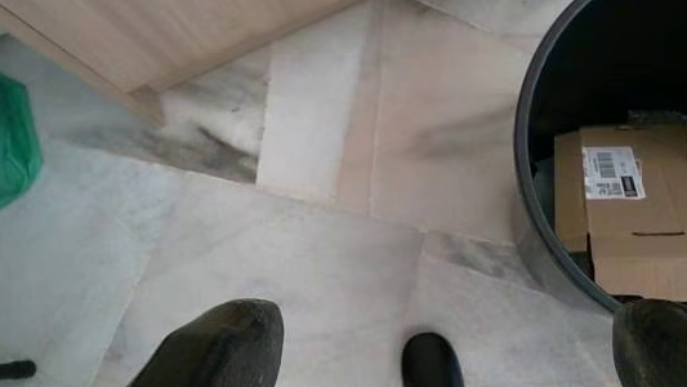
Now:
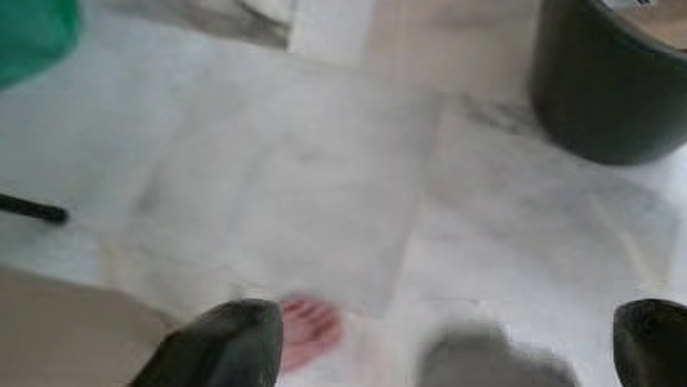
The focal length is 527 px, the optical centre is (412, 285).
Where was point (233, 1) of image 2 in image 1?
[197, 130]
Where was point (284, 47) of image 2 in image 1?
[252, 179]
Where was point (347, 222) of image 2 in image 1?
[325, 376]
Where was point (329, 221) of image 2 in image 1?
[306, 374]
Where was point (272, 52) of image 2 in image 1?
[240, 185]
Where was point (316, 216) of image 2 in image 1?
[292, 369]
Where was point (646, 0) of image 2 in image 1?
[631, 184]
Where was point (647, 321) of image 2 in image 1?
on the gripper
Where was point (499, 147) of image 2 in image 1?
[481, 291]
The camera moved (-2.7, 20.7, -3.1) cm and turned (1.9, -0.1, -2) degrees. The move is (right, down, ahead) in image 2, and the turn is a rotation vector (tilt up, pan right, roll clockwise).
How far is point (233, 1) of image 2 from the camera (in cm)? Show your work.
Same point in image 1: (197, 130)
Lens distortion: small
Without the rotation = (197, 130) rotated by (-1.9, 0.1, 2) degrees = (205, 142)
Disparity in y = 142 - 1 = 141 px
Pixels from centre = 142 - 285 = -143 px
Depth = (focal length · move down - pixels from centre · move ahead) / disparity = (527 · 20.7 - (-143) · (-3.1)) / 141 = (10908.9 - 443.3) / 141 = 10465.6 / 141 = 74.2 cm
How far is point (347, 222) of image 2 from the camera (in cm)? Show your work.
Same point in image 1: (325, 376)
Lens distortion: small
Without the rotation = (325, 376) rotated by (-1.9, 0.1, 2) degrees = (322, 391)
Disparity in y = 391 - 222 = 169 px
Pixels from centre = 391 - 285 = 106 px
Depth = (focal length · move down - pixels from centre · move ahead) / disparity = (527 · 20.7 - 106 · (-3.1)) / 169 = (10908.9 - (-328.6)) / 169 = 11237.5 / 169 = 66.5 cm
